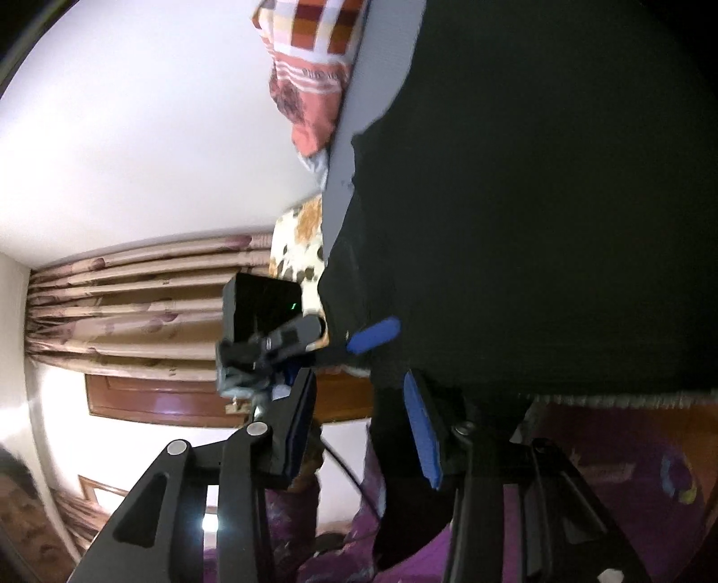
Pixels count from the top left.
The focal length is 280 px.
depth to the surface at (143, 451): 109.6 cm
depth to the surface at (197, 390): 120.6 cm
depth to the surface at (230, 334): 22.9 cm
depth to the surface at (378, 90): 24.7 cm
